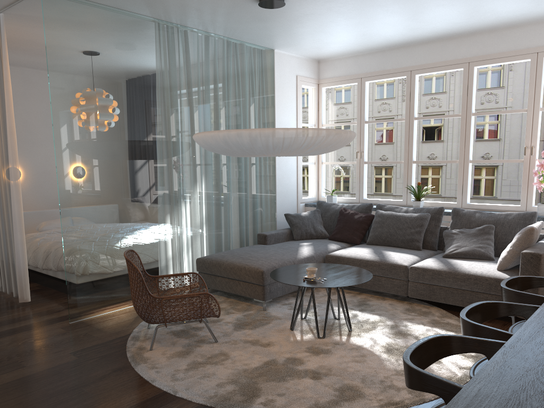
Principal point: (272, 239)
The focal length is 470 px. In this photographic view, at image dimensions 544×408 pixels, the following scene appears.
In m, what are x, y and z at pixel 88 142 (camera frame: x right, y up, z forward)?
(-1.62, 0.86, 4.16)

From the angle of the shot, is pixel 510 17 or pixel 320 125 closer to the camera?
pixel 510 17

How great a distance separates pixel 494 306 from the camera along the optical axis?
2.41m

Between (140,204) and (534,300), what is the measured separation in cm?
349

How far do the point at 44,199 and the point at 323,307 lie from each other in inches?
194

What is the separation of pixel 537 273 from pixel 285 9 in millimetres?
3189

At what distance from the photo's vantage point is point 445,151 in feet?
194

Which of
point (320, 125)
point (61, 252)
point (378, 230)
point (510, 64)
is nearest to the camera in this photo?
point (61, 252)

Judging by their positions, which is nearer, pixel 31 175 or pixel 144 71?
pixel 144 71

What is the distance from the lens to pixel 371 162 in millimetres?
6264

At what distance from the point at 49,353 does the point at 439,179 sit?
61.5 metres

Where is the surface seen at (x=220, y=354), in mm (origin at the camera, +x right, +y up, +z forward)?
(-380, -845, 3446)

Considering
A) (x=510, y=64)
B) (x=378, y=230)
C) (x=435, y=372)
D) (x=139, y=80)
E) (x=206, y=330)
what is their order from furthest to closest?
(x=510, y=64) → (x=378, y=230) → (x=139, y=80) → (x=206, y=330) → (x=435, y=372)

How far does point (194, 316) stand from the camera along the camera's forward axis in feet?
11.6

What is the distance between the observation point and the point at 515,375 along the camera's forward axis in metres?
1.57

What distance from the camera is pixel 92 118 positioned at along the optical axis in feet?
13.7

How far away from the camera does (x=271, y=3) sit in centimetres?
408

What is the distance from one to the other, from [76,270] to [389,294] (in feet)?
10.1

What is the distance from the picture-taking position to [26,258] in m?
4.63

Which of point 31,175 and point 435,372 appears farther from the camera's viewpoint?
point 31,175

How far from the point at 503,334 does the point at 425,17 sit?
377cm

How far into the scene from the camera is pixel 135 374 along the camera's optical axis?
3149 mm

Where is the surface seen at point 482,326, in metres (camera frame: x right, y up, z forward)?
(0.93, -0.39, 2.06)
